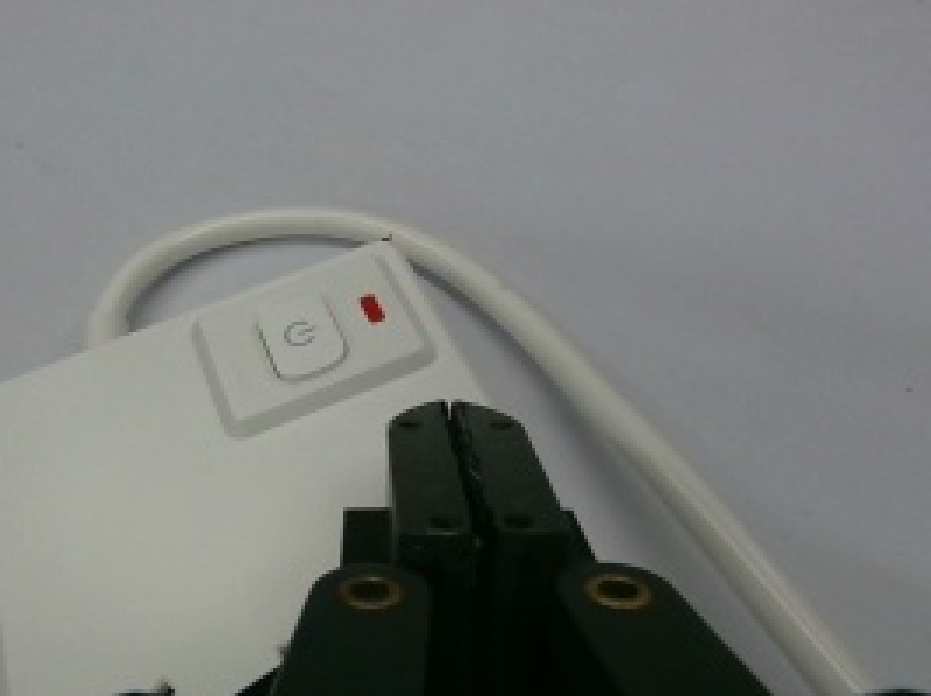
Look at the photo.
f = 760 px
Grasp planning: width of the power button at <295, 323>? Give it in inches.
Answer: 0.5 in.
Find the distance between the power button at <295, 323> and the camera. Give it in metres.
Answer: 0.137 m.
